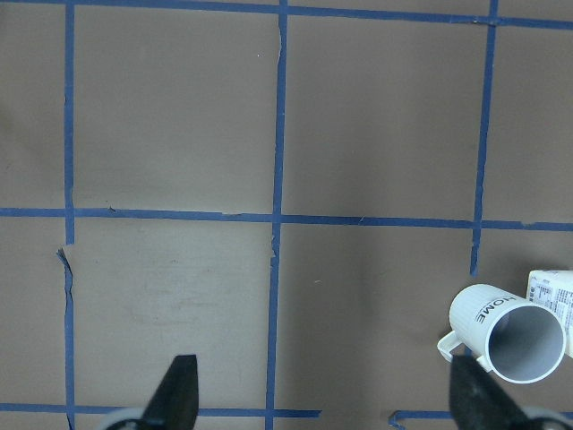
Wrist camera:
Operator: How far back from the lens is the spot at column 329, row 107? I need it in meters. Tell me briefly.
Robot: I'd estimate 0.484 m.
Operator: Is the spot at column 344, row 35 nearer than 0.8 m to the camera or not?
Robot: Yep.
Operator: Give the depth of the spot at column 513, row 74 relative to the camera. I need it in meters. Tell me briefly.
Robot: The spot at column 513, row 74 sits about 0.487 m away.
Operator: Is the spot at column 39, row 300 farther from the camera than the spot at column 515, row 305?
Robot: Yep.
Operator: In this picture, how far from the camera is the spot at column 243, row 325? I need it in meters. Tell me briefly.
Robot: Close to 0.500 m.
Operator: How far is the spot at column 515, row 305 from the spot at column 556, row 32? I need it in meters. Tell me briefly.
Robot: I get 0.326 m.
